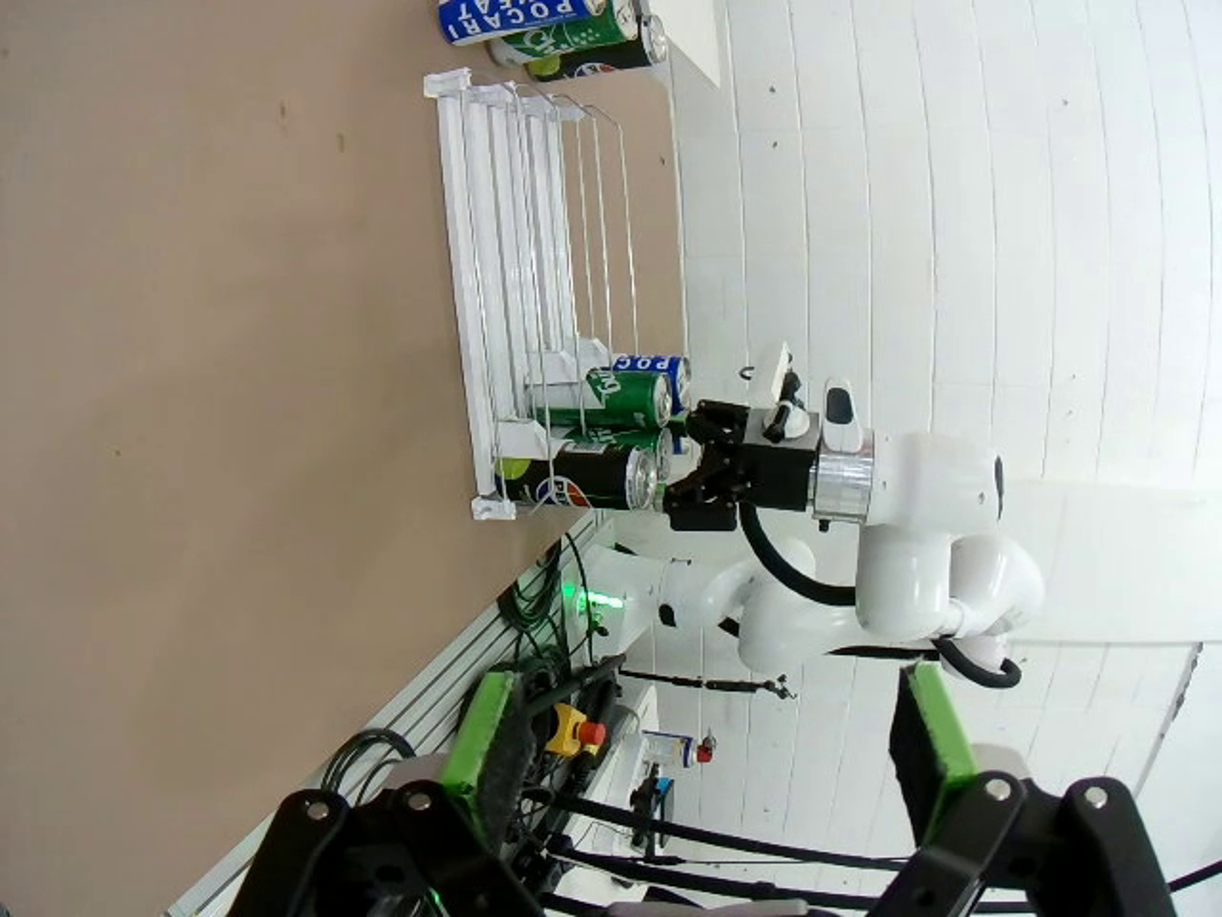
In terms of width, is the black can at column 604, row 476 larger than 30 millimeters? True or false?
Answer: true
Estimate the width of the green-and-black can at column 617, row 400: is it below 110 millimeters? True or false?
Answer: true
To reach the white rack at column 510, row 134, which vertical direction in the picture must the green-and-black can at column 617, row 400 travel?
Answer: up
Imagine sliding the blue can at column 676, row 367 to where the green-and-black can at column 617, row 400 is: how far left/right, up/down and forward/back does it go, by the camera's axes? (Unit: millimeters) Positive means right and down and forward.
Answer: [-59, 37, -49]
